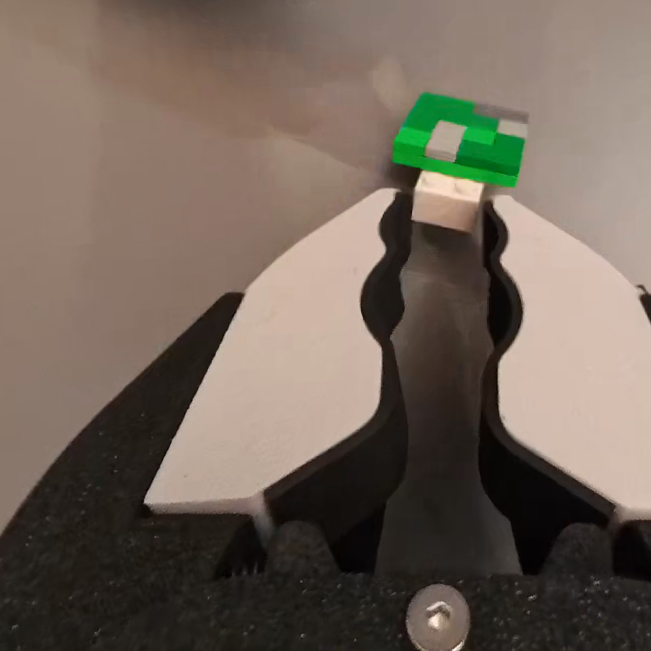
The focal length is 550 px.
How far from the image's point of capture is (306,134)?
0.164 m

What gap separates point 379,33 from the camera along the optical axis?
0.163 metres

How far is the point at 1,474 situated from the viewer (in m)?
0.170

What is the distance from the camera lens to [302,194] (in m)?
0.162

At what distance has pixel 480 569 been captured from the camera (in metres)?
0.140

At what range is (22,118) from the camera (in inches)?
7.28

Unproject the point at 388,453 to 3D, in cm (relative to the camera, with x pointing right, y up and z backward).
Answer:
(0.9, -1.6, -7.5)

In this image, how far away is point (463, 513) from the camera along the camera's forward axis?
5.59 inches

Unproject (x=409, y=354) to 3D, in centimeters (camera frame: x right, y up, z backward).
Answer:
(2.5, -0.6, -15.0)

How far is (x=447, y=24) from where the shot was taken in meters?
0.158

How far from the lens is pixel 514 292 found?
9.0cm
